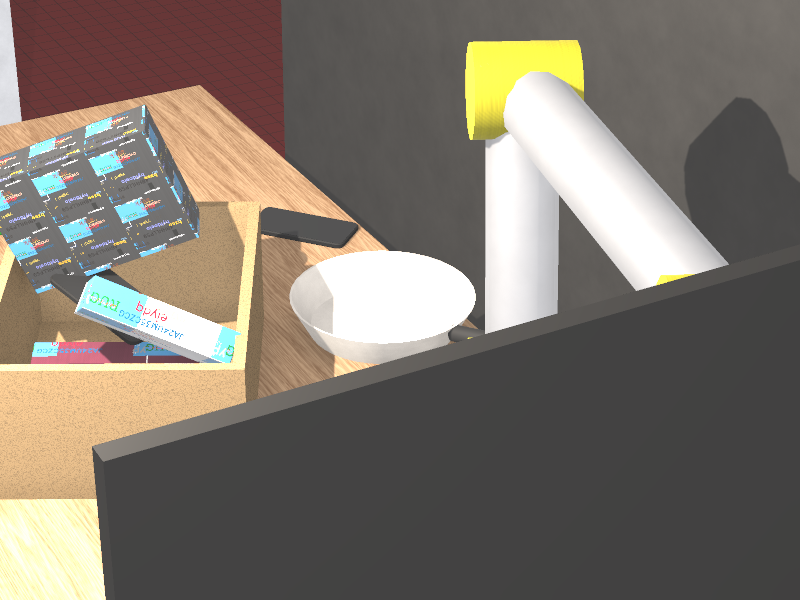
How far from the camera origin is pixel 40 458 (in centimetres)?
210.4

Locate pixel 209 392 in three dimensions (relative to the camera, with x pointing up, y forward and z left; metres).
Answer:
(-0.101, 2.065, 0.207)

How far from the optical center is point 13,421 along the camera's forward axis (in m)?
2.079

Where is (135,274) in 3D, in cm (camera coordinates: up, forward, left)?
(3.3, 243.2, 33.9)

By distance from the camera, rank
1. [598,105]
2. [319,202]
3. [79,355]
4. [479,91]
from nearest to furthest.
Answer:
1. [479,91]
2. [79,355]
3. [598,105]
4. [319,202]

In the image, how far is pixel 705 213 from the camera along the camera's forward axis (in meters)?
2.226

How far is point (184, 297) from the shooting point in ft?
8.038

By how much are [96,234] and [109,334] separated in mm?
212

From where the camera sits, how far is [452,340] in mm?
2382

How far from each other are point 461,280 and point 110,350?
0.506 meters

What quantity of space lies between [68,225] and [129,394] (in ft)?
0.939

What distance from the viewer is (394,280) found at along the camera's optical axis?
100.22 inches

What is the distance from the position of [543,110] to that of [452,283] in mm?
647

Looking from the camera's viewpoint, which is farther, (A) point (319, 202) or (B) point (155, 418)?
(A) point (319, 202)

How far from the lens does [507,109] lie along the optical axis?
76.06 inches

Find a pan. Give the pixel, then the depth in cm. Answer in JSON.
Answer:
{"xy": [383, 305], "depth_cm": 250.4}

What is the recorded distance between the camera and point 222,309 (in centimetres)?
246.0

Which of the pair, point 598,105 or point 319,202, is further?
point 319,202
